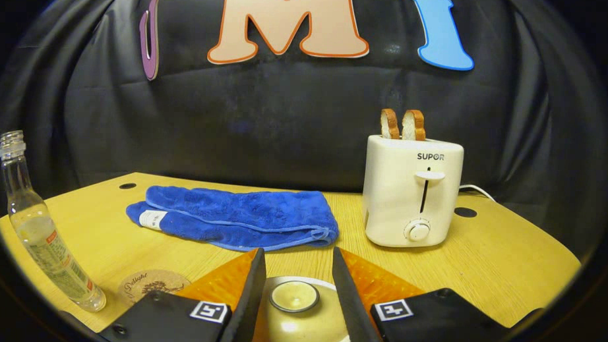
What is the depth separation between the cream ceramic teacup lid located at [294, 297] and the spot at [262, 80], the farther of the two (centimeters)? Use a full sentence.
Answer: The spot at [262, 80] sits deeper in the scene than the cream ceramic teacup lid located at [294, 297], by 33 centimetres.
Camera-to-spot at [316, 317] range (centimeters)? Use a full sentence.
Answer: The camera depth at the spot at [316, 317] is 10 centimetres.
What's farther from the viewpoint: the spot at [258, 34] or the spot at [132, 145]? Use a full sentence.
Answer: Of the two, the spot at [258, 34] and the spot at [132, 145], the farther is the spot at [132, 145].
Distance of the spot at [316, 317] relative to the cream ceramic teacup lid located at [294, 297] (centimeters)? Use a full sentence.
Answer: The estimated distance from the spot at [316, 317] to the cream ceramic teacup lid located at [294, 297] is 2 centimetres.
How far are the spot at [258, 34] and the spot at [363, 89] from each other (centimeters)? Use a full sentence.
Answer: As the crow flies, the spot at [258, 34] to the spot at [363, 89] is 29 centimetres.
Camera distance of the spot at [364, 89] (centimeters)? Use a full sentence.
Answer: Seen from the camera, the spot at [364, 89] lies at a depth of 42 centimetres.
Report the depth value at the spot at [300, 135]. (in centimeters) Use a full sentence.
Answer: In camera coordinates, the spot at [300, 135] has a depth of 48 centimetres.
